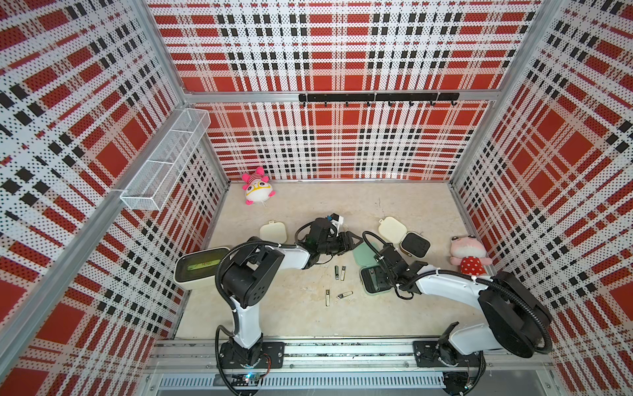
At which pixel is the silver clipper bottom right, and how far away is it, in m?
(343, 295), 0.865 m
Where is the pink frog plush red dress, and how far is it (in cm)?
(468, 253), 91.9 cm
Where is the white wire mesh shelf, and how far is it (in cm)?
(150, 188), 69.8 cm
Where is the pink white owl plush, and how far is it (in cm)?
(257, 187), 110.4 cm
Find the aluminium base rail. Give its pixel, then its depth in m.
(329, 366), 0.742 m
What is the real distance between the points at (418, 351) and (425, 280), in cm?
31.6
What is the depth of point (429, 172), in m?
1.25
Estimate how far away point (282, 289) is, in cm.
89.1
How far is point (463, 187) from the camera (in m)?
1.21
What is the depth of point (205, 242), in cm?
107.3
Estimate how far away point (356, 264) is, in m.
0.94
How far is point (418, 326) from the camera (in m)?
0.81
